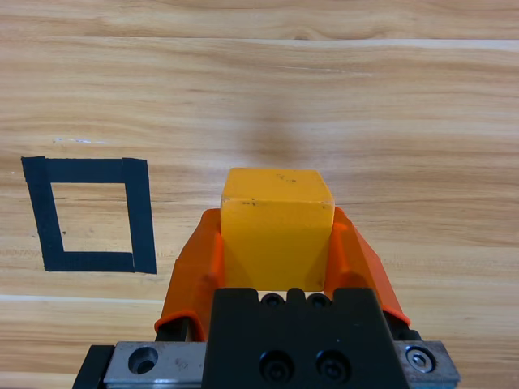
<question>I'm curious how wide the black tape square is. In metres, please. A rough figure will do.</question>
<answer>0.10</answer>
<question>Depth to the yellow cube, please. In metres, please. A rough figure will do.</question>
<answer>0.12</answer>
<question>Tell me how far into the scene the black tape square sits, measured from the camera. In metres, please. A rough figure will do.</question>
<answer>0.26</answer>
